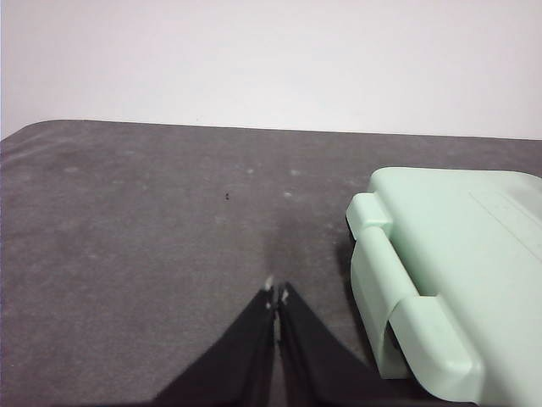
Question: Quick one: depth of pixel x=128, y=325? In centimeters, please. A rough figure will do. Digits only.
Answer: 28

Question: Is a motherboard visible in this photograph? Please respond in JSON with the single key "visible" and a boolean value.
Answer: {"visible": false}

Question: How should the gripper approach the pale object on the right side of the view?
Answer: It should approach slowly and make gentle contact to avoid scratching or pushing the object.

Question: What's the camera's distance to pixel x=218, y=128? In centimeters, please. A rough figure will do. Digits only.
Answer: 69

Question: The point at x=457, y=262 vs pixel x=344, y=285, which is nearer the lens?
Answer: point at x=457, y=262

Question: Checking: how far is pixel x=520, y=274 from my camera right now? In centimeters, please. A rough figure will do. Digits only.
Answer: 22

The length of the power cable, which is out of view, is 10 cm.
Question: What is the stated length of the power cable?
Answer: 10 cm

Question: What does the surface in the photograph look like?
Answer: A flat, dark grey surface

